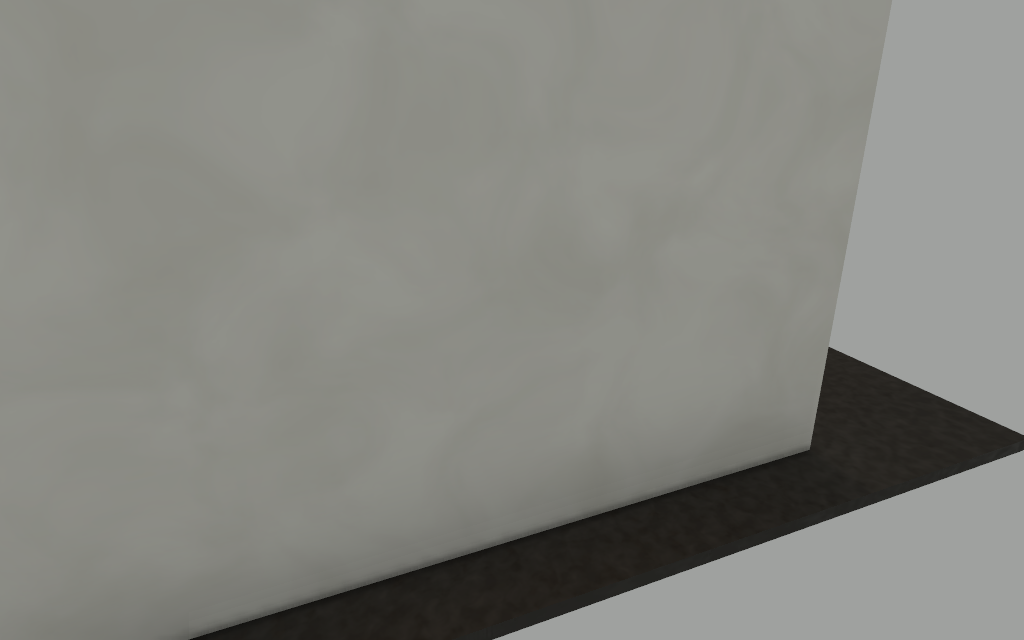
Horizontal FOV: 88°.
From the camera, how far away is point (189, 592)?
4.347 feet

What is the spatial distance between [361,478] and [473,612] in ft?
1.509

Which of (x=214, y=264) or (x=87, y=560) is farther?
(x=87, y=560)

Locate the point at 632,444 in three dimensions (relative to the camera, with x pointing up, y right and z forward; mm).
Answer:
(-384, 372, 1640)

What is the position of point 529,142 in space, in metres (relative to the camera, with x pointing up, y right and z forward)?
(0.406, 0.040, 1.214)

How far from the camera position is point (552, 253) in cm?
132.8

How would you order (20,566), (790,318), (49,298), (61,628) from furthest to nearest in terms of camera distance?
(790,318)
(61,628)
(20,566)
(49,298)

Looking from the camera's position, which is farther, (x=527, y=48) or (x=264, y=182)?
(x=527, y=48)

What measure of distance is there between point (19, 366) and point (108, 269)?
261 millimetres

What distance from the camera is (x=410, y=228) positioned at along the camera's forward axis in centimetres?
119.3

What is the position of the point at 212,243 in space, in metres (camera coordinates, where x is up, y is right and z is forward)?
(0.155, -0.606, 1.075)

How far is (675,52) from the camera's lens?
1.252 m

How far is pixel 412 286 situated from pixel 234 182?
417 mm

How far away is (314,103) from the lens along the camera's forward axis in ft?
3.440

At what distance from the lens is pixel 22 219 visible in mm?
962

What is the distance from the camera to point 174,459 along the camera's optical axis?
1.200 meters

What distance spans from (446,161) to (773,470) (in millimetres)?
1519

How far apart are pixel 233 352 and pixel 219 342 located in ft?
0.116

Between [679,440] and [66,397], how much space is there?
158.8 cm

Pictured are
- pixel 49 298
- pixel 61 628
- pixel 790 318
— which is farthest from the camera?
pixel 790 318

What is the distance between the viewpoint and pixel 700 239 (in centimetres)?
145.9

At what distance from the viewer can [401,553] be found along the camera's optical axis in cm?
149.6

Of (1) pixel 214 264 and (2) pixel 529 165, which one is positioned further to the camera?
(2) pixel 529 165
